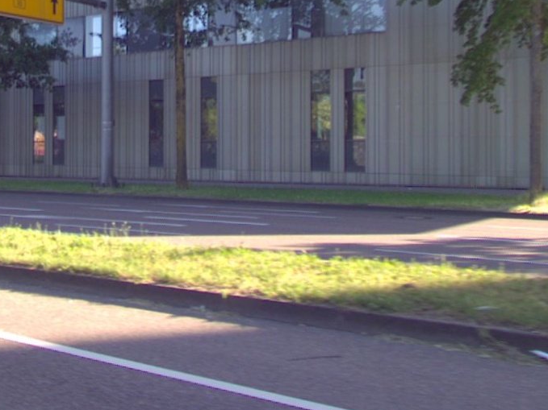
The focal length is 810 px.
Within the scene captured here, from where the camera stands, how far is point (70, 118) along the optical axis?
3595 centimetres

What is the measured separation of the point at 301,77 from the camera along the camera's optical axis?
3075 centimetres

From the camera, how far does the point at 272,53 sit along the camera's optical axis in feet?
102

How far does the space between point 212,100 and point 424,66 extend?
836cm

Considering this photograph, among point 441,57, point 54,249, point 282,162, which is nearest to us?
point 54,249

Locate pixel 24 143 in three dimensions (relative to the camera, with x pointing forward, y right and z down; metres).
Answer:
(37.33, -11.90, -2.77)

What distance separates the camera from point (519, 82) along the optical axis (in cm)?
2748

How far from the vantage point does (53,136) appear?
36.6m

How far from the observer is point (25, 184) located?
3249 cm

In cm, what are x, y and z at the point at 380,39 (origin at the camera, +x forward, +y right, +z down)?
(2931, 364, -570)

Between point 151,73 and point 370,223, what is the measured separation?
19.2 meters

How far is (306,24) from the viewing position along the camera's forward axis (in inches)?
1203

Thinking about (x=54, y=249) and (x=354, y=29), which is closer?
(x=54, y=249)

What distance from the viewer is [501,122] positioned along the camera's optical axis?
91.1 ft

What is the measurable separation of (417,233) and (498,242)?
170 centimetres

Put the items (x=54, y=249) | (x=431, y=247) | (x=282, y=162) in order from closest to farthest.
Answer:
1. (x=54, y=249)
2. (x=431, y=247)
3. (x=282, y=162)

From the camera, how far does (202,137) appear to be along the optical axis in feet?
108

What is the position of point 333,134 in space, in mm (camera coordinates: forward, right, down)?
(30334, 2057, -2536)

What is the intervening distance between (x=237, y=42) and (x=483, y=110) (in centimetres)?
955

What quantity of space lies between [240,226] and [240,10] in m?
14.0

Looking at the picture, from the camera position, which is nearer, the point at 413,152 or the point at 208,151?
the point at 413,152

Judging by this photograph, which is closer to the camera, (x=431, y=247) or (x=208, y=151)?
(x=431, y=247)

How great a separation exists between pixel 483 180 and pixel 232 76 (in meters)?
9.96
